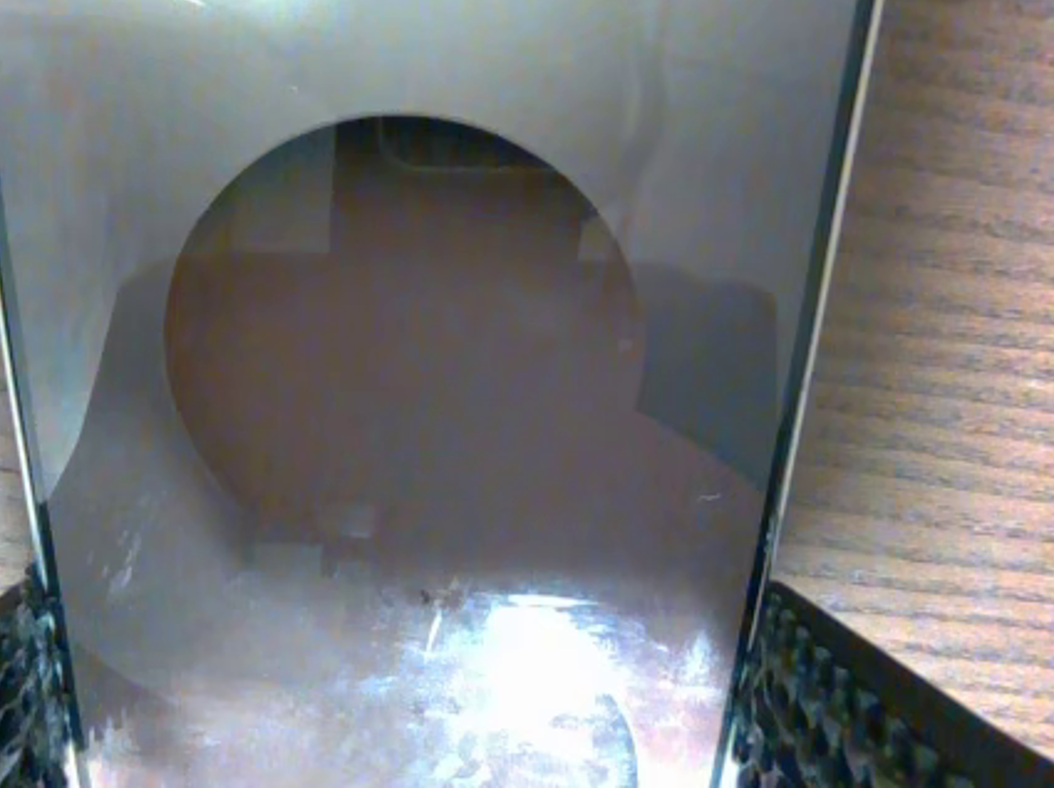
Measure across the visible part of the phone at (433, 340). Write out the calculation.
True size ≈ 8.7 cm
Edges: (3, 340), (814, 340)
Size in the image = 814 - 3 = 811 px
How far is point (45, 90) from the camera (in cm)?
7.6
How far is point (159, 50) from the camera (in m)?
0.07
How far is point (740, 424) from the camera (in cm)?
8.9
